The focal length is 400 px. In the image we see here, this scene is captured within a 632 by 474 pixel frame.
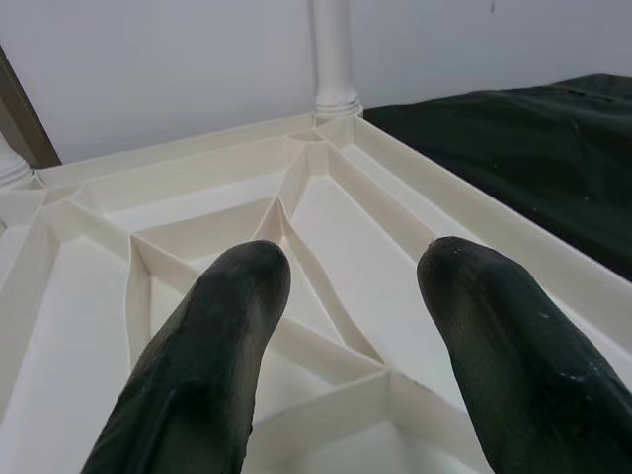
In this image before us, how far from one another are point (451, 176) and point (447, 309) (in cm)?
22.1

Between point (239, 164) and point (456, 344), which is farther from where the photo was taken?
point (239, 164)

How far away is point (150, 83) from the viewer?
1.278ft

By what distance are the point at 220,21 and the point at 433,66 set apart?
0.241 meters

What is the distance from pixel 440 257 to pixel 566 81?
57.0 centimetres

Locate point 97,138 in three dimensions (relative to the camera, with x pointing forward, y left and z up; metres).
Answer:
(0.402, 0.230, 0.097)

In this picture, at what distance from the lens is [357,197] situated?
31.7 cm

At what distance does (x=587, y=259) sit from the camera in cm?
20.3

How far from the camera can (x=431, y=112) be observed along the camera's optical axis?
0.461 meters

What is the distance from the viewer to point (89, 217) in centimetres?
29.8

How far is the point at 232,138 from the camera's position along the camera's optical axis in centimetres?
37.2

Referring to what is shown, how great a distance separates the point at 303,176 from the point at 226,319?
0.942ft

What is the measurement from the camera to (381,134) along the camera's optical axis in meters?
0.357

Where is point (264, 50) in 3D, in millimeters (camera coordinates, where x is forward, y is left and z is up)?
(400, 58, 185)

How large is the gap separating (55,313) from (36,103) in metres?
0.257

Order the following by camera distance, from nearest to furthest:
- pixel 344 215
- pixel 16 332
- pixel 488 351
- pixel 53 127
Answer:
pixel 488 351 < pixel 16 332 < pixel 344 215 < pixel 53 127

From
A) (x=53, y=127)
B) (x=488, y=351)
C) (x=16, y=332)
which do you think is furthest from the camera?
(x=53, y=127)

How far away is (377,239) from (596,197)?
0.540ft

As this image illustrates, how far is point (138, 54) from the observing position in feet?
1.232

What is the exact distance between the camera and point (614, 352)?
0.581ft

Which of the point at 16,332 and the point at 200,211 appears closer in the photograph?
the point at 16,332

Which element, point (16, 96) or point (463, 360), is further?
point (16, 96)

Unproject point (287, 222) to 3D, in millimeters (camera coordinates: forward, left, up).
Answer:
(268, 23, 7)
